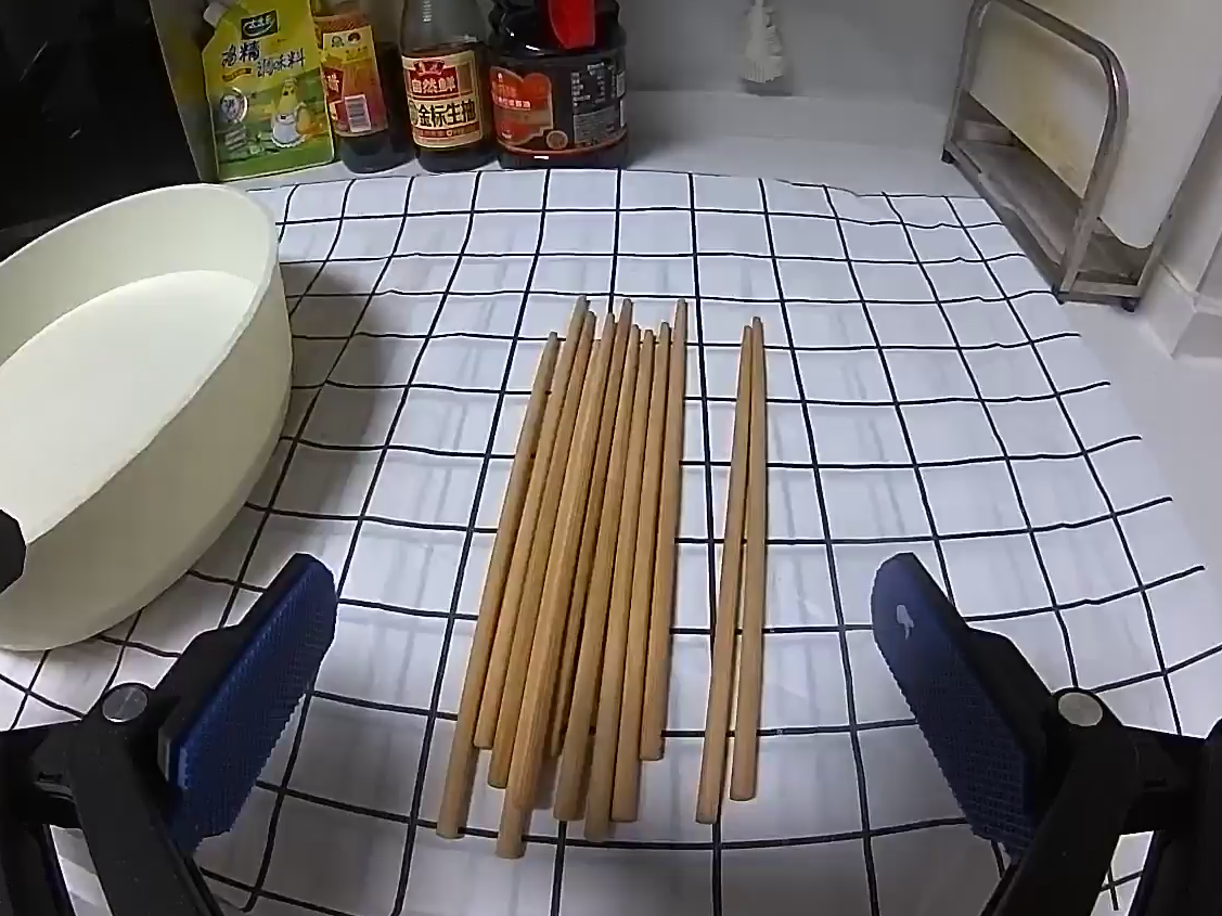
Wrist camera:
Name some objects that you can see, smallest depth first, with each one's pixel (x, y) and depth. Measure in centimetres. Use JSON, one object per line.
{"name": "wooden chopstick", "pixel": [597, 812], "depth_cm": 17.4}
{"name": "wooden chopstick", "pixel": [458, 786], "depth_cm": 18.0}
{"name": "wooden chopstick", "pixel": [571, 783], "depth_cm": 18.0}
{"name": "wooden chopstick", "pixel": [626, 782], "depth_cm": 18.0}
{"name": "wooden chopstick", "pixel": [655, 711], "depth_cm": 19.7}
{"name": "wooden chopstick", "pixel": [506, 673], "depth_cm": 20.8}
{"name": "wooden chopstick", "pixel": [751, 654], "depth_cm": 21.2}
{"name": "wooden chopstick", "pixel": [724, 636], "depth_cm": 21.8}
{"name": "wooden chopstick", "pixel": [620, 363], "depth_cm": 31.8}

